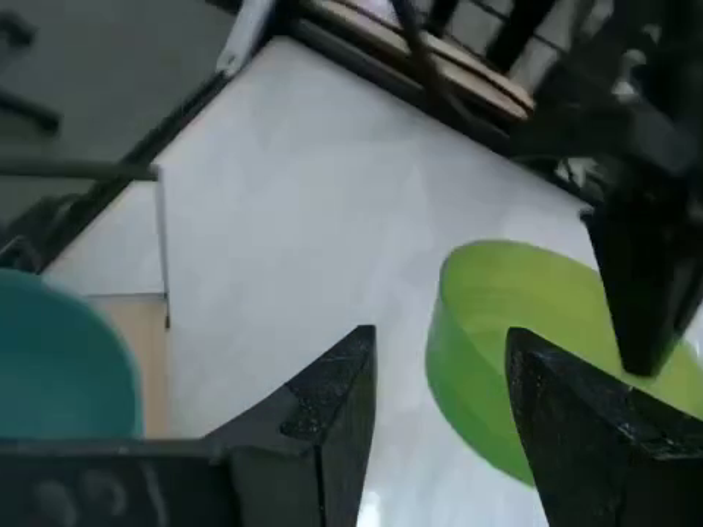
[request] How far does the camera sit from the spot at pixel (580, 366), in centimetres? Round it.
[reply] Roughly 8 centimetres from the viewpoint.
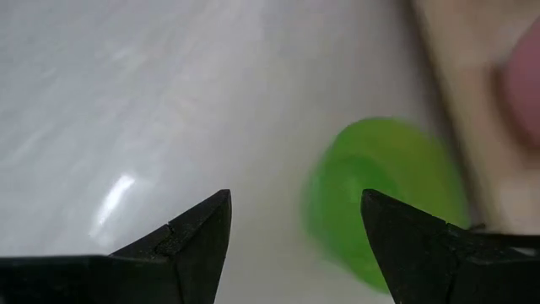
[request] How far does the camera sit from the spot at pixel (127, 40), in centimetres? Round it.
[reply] Roughly 21 centimetres from the viewpoint.
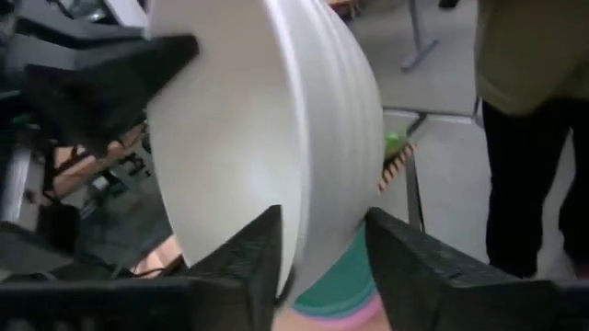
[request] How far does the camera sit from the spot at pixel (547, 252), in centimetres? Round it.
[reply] Roughly 107 centimetres from the viewpoint.
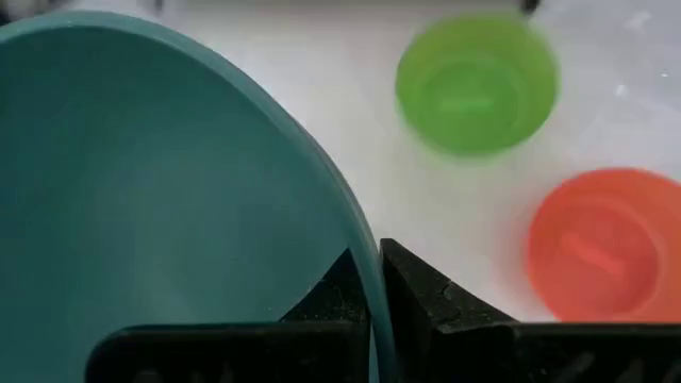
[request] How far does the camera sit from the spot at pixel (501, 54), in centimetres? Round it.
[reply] Roughly 30 centimetres from the viewpoint.
